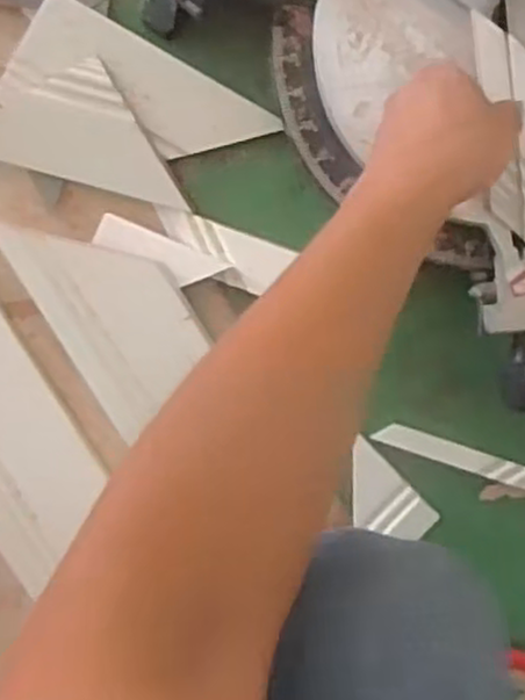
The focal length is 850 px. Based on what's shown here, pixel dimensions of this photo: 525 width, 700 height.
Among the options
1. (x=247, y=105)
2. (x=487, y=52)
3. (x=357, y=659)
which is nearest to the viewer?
(x=357, y=659)

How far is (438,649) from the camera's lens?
38.2 cm

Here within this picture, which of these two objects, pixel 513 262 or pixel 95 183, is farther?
pixel 95 183

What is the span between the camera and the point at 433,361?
2.135 ft

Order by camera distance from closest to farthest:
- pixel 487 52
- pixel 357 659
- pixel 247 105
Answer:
pixel 357 659, pixel 487 52, pixel 247 105

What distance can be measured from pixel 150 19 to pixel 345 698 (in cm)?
49.5

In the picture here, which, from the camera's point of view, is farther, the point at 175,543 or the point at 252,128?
the point at 252,128

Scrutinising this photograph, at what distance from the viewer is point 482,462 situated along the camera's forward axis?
0.66m

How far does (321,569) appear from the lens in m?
0.39

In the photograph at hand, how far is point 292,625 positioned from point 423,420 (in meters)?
0.31

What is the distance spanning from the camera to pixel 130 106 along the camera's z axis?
628 mm

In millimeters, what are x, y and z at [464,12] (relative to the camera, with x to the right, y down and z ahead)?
(140, -234, 556)

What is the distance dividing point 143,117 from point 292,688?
0.42 metres

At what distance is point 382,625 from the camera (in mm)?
381

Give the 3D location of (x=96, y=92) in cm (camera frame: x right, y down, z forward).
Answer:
(-12.4, -19.3, 62.4)

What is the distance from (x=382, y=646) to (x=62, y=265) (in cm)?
37.5

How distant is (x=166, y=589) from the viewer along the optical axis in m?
0.30

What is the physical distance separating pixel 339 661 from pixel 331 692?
0.01 meters

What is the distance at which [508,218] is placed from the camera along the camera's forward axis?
56.6cm

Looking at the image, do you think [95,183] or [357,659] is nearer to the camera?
[357,659]

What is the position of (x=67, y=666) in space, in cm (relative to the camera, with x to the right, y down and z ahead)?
(-5.7, 9.2, 27.6)

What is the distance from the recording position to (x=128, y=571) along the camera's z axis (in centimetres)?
29.3

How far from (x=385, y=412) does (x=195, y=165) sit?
0.24 metres
